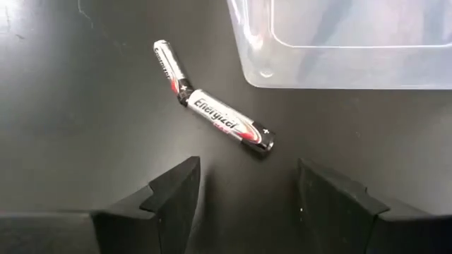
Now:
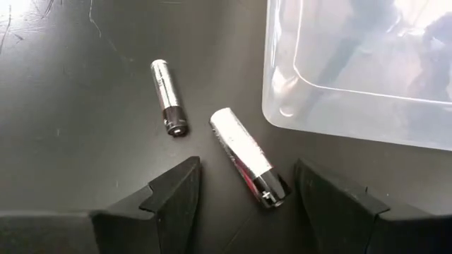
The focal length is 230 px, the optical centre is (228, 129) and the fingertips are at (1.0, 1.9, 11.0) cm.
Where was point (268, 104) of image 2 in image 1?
[248, 69]
